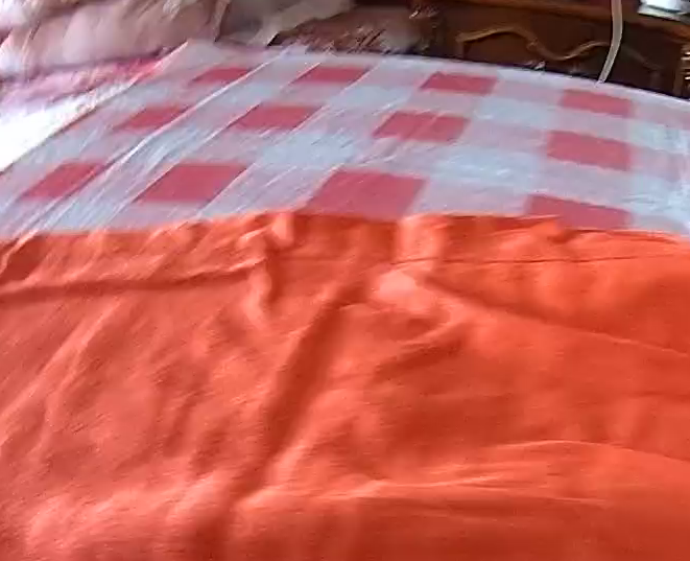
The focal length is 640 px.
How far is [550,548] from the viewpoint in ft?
0.51

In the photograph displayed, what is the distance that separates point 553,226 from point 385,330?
92 mm

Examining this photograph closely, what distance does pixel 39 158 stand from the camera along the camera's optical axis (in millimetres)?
474

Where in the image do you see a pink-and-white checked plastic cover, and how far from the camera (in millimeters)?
[377, 147], 407 millimeters

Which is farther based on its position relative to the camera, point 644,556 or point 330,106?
point 330,106

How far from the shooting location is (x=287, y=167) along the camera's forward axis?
389mm

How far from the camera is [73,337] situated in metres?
0.26

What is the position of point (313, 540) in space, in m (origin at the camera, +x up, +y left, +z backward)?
(-0.069, 0.010, -0.164)

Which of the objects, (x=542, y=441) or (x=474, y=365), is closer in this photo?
(x=542, y=441)

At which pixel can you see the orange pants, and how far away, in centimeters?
[481,408], 20.4 centimeters

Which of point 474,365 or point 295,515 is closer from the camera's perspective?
point 295,515

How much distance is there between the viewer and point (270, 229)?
0.985 ft

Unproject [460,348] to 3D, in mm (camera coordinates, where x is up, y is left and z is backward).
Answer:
(-24, -41, -228)

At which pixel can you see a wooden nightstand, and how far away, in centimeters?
(565, 22), 102.5 centimeters

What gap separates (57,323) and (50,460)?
0.08 m

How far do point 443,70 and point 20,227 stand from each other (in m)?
0.37

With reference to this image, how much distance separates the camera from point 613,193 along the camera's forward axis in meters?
0.34

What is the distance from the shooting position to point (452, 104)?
0.47 m

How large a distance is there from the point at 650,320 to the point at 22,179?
43.4 centimetres

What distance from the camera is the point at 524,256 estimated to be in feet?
0.84
